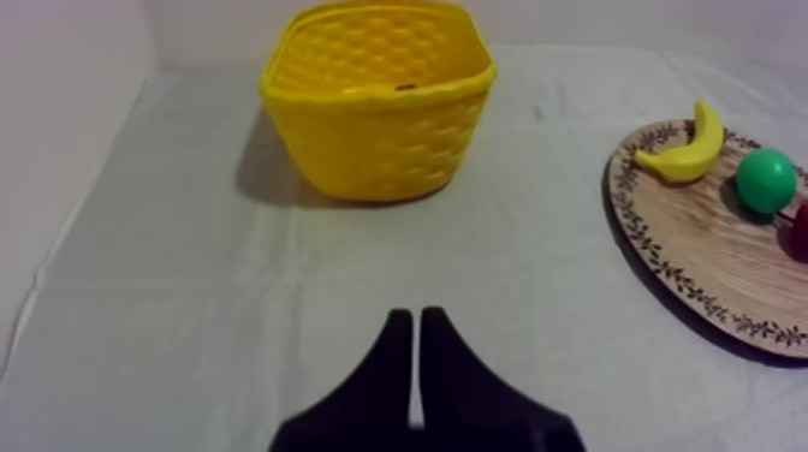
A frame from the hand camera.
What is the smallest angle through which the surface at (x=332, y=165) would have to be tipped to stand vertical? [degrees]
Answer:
9°
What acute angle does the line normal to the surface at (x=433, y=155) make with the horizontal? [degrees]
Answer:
8°
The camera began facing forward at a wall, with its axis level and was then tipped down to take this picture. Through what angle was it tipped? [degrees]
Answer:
45°
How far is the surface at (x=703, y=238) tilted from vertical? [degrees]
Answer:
88°
